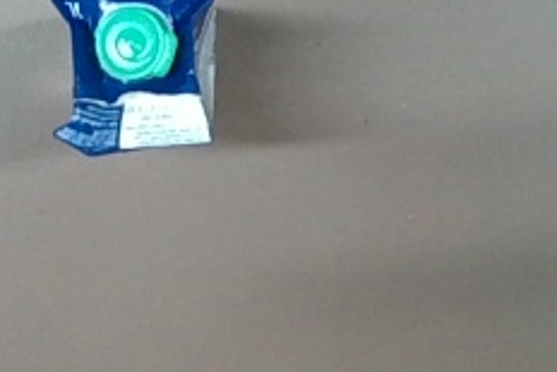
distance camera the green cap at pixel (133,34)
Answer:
The camera is 15 in from the green cap at pixel (133,34).
